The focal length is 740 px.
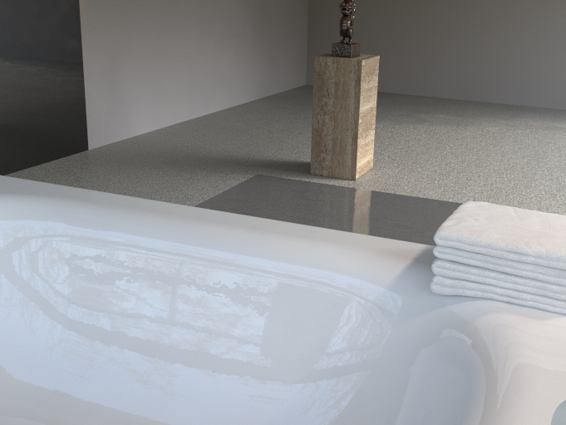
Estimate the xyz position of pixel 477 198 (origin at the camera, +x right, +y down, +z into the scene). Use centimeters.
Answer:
(108, -8, 403)

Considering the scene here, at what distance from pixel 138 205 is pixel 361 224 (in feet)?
5.48

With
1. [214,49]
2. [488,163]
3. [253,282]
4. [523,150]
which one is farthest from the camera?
[214,49]

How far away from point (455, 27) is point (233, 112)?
8.26ft

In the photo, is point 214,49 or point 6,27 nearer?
point 6,27

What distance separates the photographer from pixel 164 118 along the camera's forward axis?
5.62m

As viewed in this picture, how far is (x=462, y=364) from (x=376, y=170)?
3.21 metres

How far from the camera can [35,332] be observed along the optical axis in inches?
80.5

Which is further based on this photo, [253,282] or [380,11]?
[380,11]

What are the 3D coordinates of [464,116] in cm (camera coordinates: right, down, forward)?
(162, -86, 650)

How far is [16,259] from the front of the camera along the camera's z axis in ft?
6.85

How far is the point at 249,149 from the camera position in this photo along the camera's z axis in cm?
502

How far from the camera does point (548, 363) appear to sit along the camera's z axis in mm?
1269

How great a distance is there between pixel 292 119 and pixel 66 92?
2.05 metres

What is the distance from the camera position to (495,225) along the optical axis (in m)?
1.59

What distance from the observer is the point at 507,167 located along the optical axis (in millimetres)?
4723

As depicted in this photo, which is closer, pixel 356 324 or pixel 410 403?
pixel 410 403

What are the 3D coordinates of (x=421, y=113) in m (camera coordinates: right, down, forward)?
(1.25, -0.89, 6.56)

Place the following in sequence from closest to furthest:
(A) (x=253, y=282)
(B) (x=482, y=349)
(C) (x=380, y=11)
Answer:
1. (B) (x=482, y=349)
2. (A) (x=253, y=282)
3. (C) (x=380, y=11)

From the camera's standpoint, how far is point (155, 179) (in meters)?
4.24

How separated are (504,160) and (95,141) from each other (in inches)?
107

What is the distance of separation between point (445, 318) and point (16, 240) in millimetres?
1217

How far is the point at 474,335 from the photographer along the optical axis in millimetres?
1442
